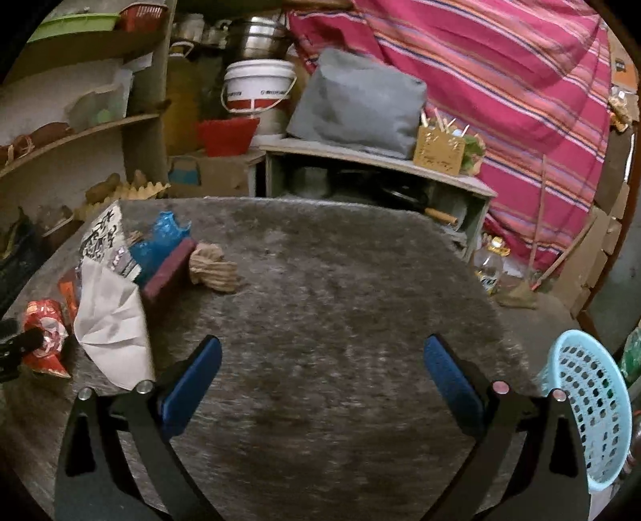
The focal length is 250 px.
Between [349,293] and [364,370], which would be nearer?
[364,370]

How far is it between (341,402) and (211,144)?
81.1 centimetres

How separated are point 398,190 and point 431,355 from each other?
0.741 metres

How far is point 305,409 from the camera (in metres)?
0.151

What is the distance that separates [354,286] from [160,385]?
222mm

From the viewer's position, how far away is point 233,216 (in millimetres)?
369

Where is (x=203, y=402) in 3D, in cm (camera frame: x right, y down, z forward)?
(-8.5, 10.0, 14.3)

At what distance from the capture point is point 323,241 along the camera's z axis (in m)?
0.338

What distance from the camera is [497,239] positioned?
34.84 inches

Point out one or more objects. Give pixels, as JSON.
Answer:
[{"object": "pale blue basket", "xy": [593, 405]}]

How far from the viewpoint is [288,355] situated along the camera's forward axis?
0.617 ft

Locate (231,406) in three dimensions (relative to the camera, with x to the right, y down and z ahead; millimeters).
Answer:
(-63, 100, 145)

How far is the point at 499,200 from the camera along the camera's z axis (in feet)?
3.147

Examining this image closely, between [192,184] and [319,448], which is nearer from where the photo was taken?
[319,448]

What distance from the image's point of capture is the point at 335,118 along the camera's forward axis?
73.4 cm

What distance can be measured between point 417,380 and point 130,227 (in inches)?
18.06

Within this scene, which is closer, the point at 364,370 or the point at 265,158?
the point at 364,370

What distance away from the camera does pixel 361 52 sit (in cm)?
72.7
